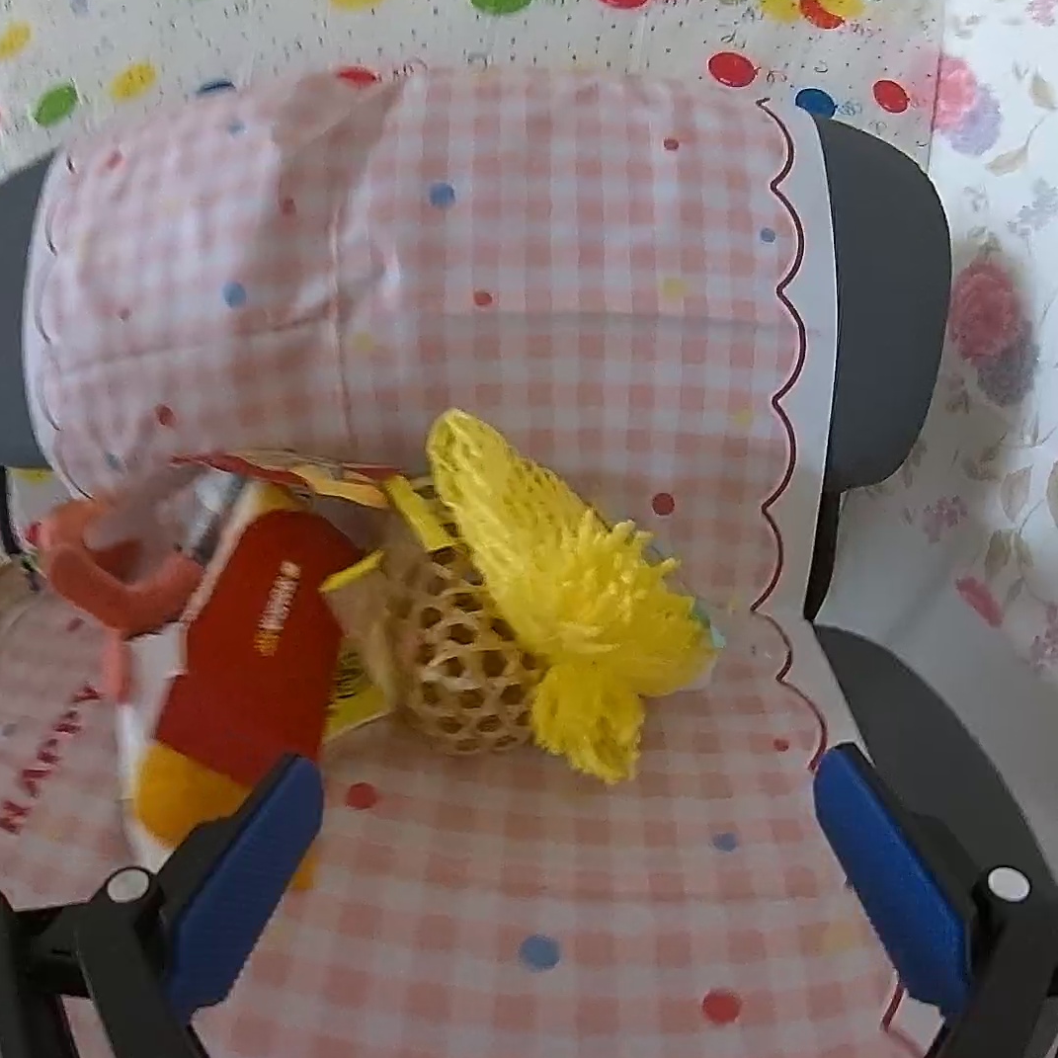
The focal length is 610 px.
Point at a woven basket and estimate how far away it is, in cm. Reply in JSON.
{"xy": [466, 671], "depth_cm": 24.0}
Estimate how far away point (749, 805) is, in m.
0.267
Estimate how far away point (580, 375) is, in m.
0.343
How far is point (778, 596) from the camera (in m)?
0.401
